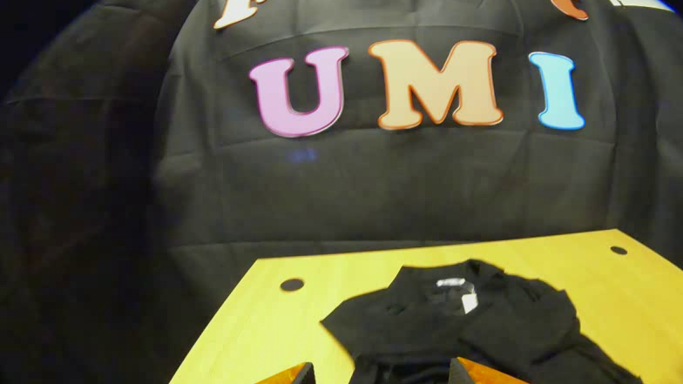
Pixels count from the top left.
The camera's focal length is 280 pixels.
The z-distance from the camera to the black garment at [463, 344] is 26.3 centimetres.
Seen from the camera, the yellow wooden table at [254, 335] lies at a depth of 37.4 centimetres.
Of the surface at [551, 228] and the surface at [572, 247], the one in front from the camera's view is the surface at [572, 247].
In this image, the depth of the surface at [246, 322] is roughly 41.3 centimetres.
Measured from the camera, the surface at [373, 308] is 39.9 centimetres away.
In camera coordinates, the surface at [449, 209] has a depth of 71.6 centimetres.
